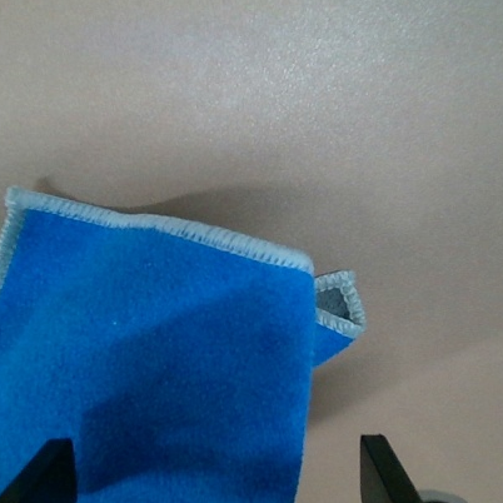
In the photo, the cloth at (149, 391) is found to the left of the gripper.
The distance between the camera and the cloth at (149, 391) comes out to six inches.
